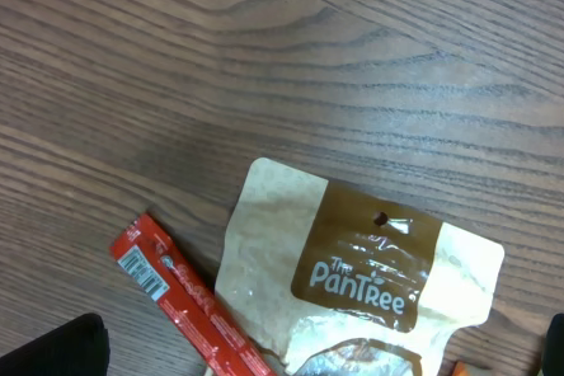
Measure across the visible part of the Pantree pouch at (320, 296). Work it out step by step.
True size ≈ 13.5 cm
Edge pixels: (222, 262), (448, 340)
Size in pixels = √((448 − 222)² + (340 − 262)²) = 239 px
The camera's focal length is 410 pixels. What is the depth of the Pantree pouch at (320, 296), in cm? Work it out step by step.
Depth = focal length × true size ÷ size in pixels = 410 × 13.5 ÷ 239 = 23.2 cm
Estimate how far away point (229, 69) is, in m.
0.223
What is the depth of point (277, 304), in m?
0.221
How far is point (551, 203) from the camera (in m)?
0.239
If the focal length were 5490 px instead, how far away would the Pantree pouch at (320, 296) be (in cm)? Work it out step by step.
Depth = focal length × true size ÷ size in pixels = 5490 × 13.5 ÷ 239 = 310.1 cm
